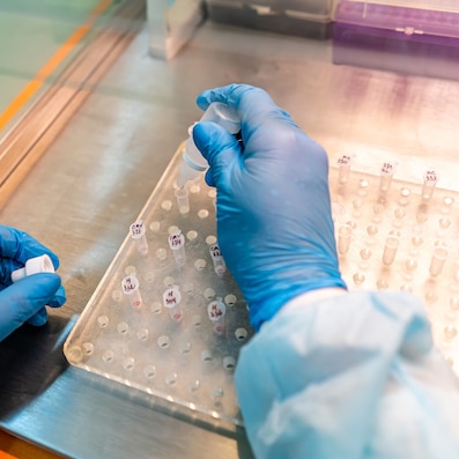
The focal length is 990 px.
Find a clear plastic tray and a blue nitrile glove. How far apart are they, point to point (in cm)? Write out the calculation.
Clear plastic tray: at (153, 325), depth: about 74.5 cm
Blue nitrile glove: at (269, 202), depth: about 68.8 cm
Difference across the image: about 12.1 cm
Depth difference = 74.5 - 68.8 = 5.7 cm
Straight-line distance = sqrt(difference across the image^2 + depth difference^2) = sqrt(12.1^2 + 5.7^2) = 13.4 cm
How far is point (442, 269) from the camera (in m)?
0.747
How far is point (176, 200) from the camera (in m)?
0.831
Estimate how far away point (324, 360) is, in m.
0.600
